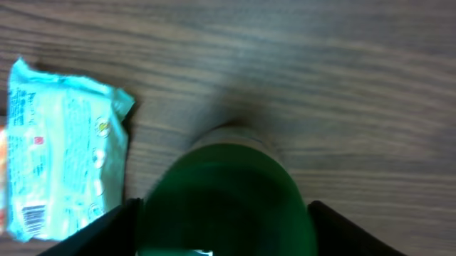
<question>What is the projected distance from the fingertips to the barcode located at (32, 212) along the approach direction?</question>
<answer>42 mm.</answer>
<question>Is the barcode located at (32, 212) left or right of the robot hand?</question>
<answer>Left for the barcode located at (32, 212).</answer>
